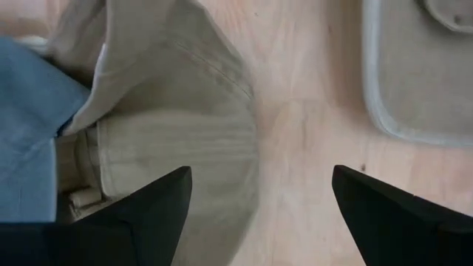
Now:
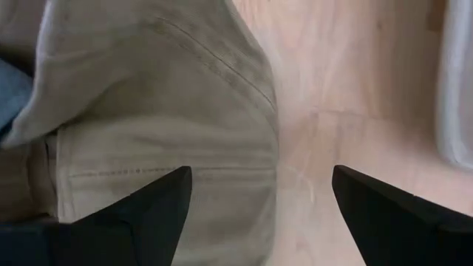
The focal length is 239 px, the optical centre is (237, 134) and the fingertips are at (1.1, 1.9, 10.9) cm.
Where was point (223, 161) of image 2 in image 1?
[217, 139]
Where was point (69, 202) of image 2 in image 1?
[109, 177]
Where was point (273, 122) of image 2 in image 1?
[251, 109]
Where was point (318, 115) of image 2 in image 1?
[287, 103]
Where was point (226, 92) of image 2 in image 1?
[216, 89]
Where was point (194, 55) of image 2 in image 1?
[192, 63]
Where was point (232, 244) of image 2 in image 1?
[226, 200]
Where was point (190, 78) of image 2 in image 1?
[190, 80]
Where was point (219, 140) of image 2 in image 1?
[213, 123]
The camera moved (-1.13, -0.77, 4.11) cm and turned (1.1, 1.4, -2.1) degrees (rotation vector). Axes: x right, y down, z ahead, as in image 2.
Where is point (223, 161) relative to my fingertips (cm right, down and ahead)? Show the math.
Same point in image 1: (217, 139)
Lens distortion: small
Without the rotation = (217, 139) rotated by (-1.1, -1.4, 2.1) degrees = (211, 143)
Parallax in y = 143 - 161 = -18 px
Pixels from centre = 143 - 134 = 9 px
Depth = (focal length · move down - pixels from centre · move ahead) / parallax = (239 · (-0.77) - 9 · 4.11) / (-18) = (-184.03 - 36.99) / (-18) = -221.02 / (-18) = 12.3 cm
Right of the camera = (x - centre x) · depth / focal length = (223 - 237) · 12.3 / 239 = -0.7 cm
Down from the camera = (y - centre y) · depth / focal length = (161 - 134) · 12.3 / 239 = 1.4 cm
From the fingertips = (right, down, depth) - fingertips = (-0.7, 1.4, 12.3) - (1.1, 1.9, 10.9) = (-1.8, -0.5, 1.4) cm
Would closing now pinch that exact spot? maybe
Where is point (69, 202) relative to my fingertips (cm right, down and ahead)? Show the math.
Same point in image 1: (109, 177)
Lens distortion: small
Without the rotation = (109, 177) rotated by (-1.1, -1.4, 2.1) degrees = (99, 177)
Parallax in x = 99 - 69 = 30 px
Pixels from centre = 99 - 237 = -138 px
Depth = (focal length · move right - pixels from centre · move ahead) / parallax = (239 · (-1.13) - (-138) · 4.11) / 30 = (-270.07 - (-567.18)) / 30 = 297.11 / 30 = 9.9 cm
Right of the camera = (x - centre x) · depth / focal length = (69 - 237) · 9.9 / 239 = -7.0 cm
Down from the camera = (y - centre y) · depth / focal length = (202 - 134) · 9.9 / 239 = 2.8 cm
From the fingertips = (right, down, depth) - fingertips = (-7.0, 2.8, 9.9) - (1.1, 1.9, 10.9) = (-8.1, 0.9, -1.0) cm
Would closing now pinch that exact spot? no
